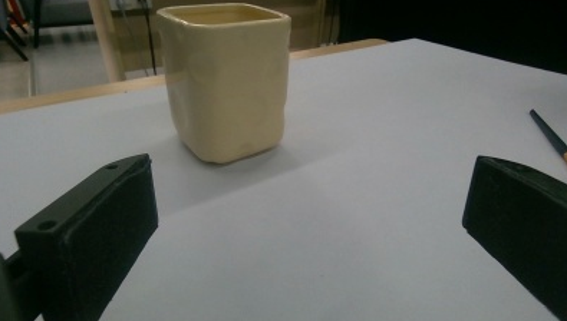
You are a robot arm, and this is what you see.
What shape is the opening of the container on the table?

A square with rounded corners

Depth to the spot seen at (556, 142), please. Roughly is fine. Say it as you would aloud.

Thirty-one centimetres

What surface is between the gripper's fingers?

A pale grey or white tabletop

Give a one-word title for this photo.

Cup

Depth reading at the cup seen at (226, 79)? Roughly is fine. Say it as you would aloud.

Twenty-one centimetres

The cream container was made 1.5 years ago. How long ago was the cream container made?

The cream container was made 1.5 years ago.

